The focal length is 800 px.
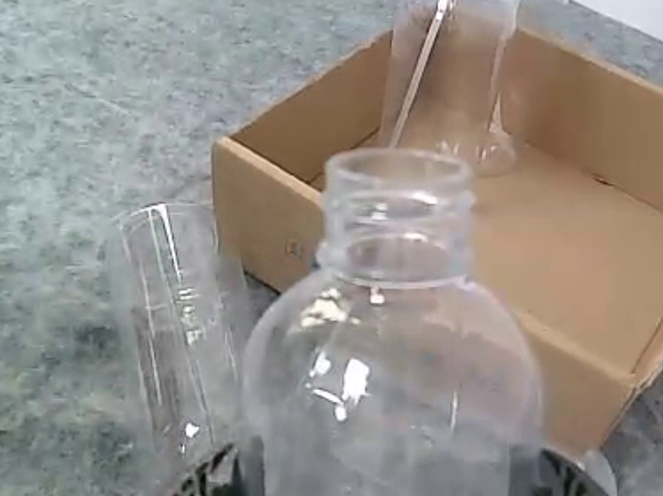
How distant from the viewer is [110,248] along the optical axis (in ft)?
0.995

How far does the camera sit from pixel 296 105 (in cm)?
30.1

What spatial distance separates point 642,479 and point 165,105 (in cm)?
25.3

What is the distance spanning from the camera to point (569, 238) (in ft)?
1.088

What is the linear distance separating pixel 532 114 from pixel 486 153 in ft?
0.101

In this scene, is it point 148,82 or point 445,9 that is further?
point 148,82

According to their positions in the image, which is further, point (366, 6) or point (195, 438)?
point (366, 6)

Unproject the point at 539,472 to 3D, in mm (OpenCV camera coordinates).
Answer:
(32, 34, 117)

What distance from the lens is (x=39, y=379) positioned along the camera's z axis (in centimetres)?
26.3

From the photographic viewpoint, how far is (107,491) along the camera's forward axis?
0.780ft

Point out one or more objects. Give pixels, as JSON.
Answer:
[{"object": "bottle", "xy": [382, 356]}]

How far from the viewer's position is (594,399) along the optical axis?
0.715ft

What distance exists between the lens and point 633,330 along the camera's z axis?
29.9 cm

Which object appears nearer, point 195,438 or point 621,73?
point 195,438

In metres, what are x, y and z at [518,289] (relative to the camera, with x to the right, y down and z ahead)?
(0.074, 0.016, 0.309)

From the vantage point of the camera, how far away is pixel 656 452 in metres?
0.258

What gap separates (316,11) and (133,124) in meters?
0.135

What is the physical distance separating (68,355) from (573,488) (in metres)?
0.200
